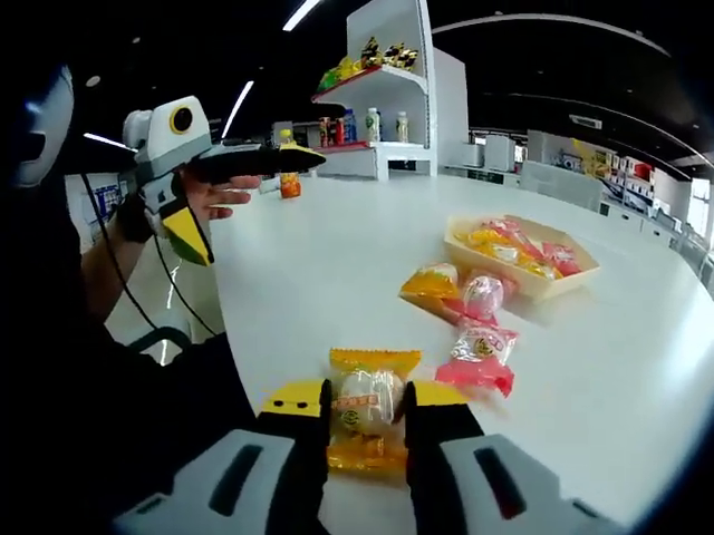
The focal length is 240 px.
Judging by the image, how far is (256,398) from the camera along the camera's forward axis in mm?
114

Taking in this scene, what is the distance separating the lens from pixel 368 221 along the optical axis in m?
0.412

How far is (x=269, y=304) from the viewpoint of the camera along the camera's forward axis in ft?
0.657

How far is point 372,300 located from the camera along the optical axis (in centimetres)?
20.3

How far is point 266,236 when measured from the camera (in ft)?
1.234

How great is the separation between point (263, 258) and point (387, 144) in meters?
0.815

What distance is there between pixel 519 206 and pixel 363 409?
2.222ft

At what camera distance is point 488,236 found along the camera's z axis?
255mm

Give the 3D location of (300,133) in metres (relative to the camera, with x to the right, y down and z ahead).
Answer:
(-1.974, -4.008, 5.913)

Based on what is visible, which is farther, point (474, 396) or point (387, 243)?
point (387, 243)

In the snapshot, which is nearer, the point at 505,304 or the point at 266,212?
the point at 505,304

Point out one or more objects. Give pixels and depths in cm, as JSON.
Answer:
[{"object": "white table", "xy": [335, 245], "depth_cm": 31.7}, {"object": "orange bottle", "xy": [290, 178], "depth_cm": 65.5}, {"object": "yellow-wrapped marshmallow", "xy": [368, 404], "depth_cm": 9.0}, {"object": "tan bowl", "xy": [540, 287], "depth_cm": 16.1}]

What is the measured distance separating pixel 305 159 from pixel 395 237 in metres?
0.172

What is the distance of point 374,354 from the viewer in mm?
116

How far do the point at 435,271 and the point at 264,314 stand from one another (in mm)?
153

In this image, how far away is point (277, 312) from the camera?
0.190 m

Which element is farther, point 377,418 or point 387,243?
point 387,243

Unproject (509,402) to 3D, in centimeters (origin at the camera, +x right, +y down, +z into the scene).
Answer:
(8.3, 7.8, 10.2)
